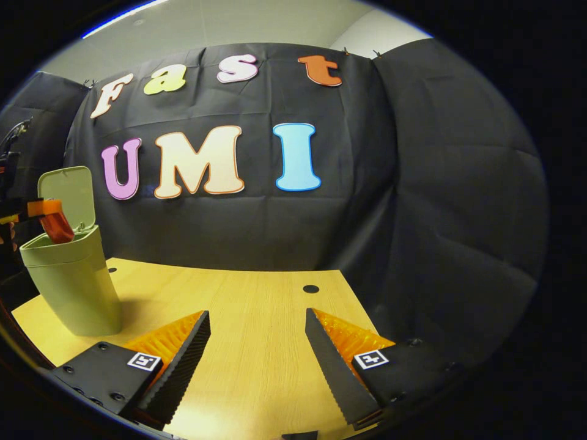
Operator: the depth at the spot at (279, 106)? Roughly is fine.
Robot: 30 inches.
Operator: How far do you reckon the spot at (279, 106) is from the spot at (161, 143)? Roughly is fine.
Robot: roughly 22 inches
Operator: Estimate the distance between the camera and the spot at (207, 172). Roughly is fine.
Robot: That's 29 inches.
